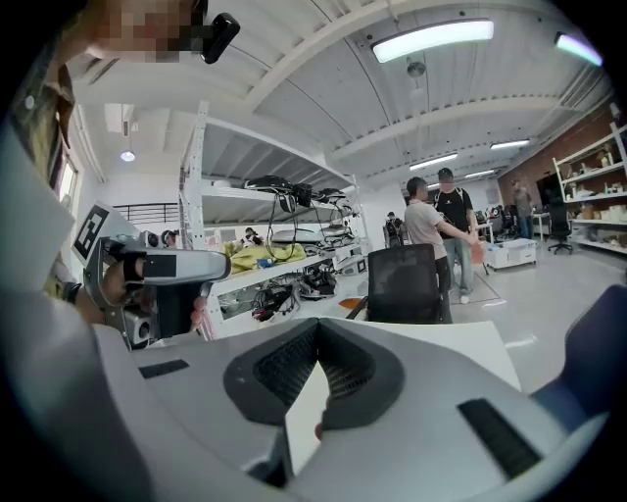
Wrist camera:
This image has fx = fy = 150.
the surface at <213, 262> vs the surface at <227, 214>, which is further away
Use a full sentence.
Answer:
From the camera's viewpoint, the farther of the surface at <213, 262> and the surface at <227, 214> is the surface at <227, 214>.
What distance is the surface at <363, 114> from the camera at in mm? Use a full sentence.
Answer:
The range from the camera to the surface at <363, 114> is 1780 mm.
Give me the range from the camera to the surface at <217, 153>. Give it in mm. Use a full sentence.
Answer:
The range from the camera to the surface at <217, 153> is 807 mm.
